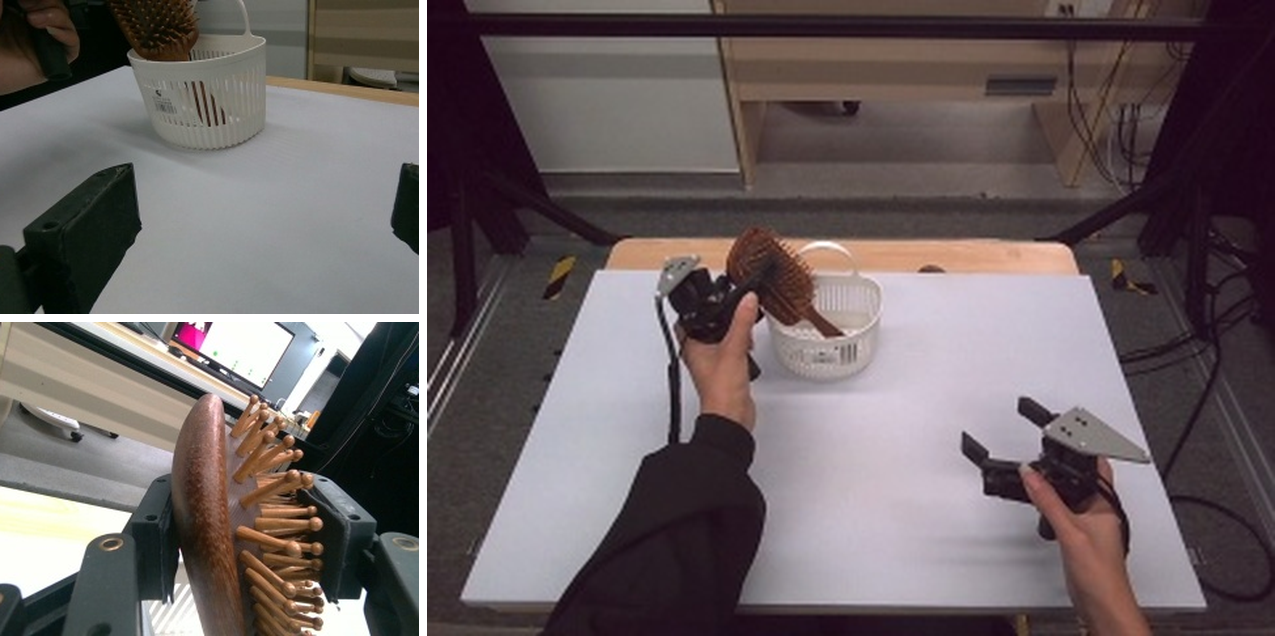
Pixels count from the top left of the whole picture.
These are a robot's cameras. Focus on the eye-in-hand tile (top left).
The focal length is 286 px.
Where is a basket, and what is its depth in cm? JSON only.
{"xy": [217, 104], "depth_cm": 28.8}
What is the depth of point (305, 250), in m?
0.20
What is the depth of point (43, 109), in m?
0.48
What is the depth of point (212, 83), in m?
0.27
